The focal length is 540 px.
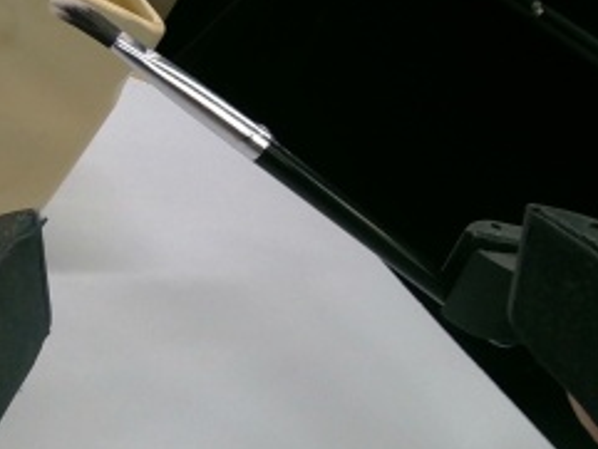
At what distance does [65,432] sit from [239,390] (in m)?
0.09

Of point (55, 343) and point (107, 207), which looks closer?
point (55, 343)

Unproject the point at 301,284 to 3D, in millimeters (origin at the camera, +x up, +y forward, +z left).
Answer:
(-42, 385, 0)

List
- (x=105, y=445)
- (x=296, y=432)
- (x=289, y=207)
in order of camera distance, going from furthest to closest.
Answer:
(x=289, y=207)
(x=296, y=432)
(x=105, y=445)

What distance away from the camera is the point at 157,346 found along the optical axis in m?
0.23

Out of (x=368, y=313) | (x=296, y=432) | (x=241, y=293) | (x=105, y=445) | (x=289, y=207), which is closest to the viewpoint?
(x=105, y=445)

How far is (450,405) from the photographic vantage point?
40.5 centimetres

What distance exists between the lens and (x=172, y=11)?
1.39 meters

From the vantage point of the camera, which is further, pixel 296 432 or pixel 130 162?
pixel 130 162

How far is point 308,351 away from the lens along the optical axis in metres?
0.32

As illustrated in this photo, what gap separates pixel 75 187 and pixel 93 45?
0.12 m

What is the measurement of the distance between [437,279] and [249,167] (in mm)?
357

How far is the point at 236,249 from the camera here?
357 mm

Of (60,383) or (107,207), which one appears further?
(107,207)

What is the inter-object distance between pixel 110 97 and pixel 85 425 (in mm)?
117

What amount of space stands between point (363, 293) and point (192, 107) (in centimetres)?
35.2

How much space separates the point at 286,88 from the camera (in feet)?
5.11

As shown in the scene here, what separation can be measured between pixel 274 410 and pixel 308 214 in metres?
0.27

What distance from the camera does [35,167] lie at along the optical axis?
0.631 ft

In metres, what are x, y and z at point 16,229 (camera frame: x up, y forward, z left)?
(-0.001, 0.072, 0.040)

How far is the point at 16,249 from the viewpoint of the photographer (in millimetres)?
69

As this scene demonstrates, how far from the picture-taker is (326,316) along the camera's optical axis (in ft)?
1.23

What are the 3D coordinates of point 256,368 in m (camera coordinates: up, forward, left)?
(-0.072, 0.273, 0.022)
